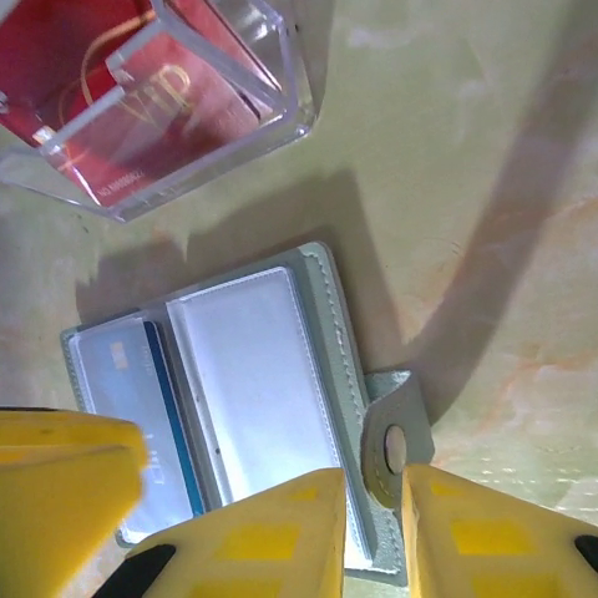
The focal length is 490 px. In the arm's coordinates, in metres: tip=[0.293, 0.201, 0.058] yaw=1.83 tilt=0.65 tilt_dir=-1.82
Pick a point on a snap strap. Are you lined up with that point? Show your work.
Snap strap: pixel (390, 442)
Going straight down, the gripper lands at: (398, 469)
Offset right in the picture ≈ -0.005 m
Offset up in the picture ≈ 0.002 m
Picture right, in the arm's axes = (cos(yaw), sin(yaw)) = (cos(1.83), sin(1.83)) = (-0.256, 0.967)
Picture up, in the arm's axes = (-sin(yaw), cos(yaw)) = (-0.967, -0.256)
Move = offset right × picture right + offset up × picture up = -0.005 × (-0.256, 0.967) + 0.002 × (-0.967, -0.256) = (-0.001, -0.005) m
Goal = tip + move = (0.293, 0.201) + (-0.001, -0.005) = (0.292, 0.196) m
Distance to move = √((-0.001)² + (-0.005)²) = 0.005 m
Lined up (within 0.02 m)? 0.005 < 0.02, so yes
